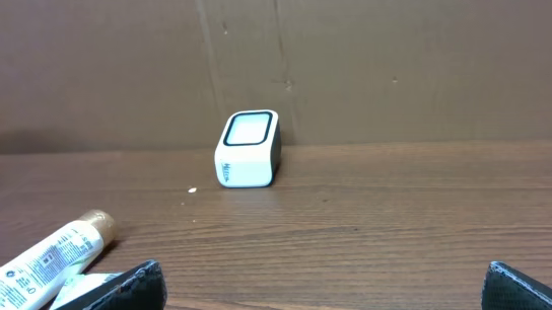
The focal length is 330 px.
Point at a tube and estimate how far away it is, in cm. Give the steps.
Location: (35, 275)
Endpoints: (31, 248), (62, 284)
Size in the image = √((62 - 31)² + (284 - 248)²) = 48 px
True size ≈ 4.9 cm
Depth = focal length · true size / size in the image = 330 · 4.9 / 48 = 33.7 cm
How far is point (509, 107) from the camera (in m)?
0.570
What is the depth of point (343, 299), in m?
0.311
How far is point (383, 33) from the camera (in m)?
0.552
